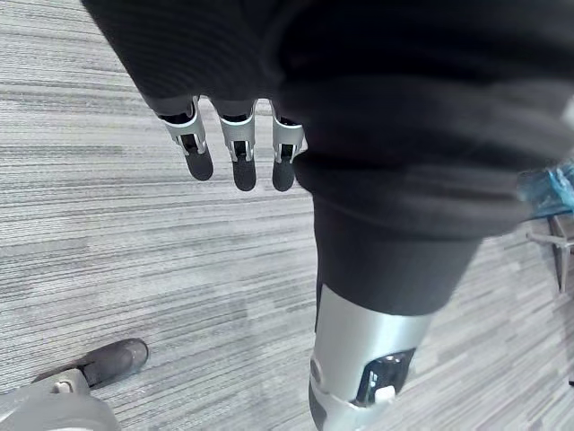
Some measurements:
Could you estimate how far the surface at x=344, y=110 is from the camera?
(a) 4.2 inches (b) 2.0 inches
b
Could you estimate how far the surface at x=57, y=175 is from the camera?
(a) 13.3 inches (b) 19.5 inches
b
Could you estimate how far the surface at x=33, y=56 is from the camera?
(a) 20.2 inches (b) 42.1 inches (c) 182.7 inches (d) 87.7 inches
a
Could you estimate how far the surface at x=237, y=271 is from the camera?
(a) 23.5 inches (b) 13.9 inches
a
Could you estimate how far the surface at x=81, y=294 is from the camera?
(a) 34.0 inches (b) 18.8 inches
b
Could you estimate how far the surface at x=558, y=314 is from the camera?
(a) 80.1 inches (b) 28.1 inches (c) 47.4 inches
c
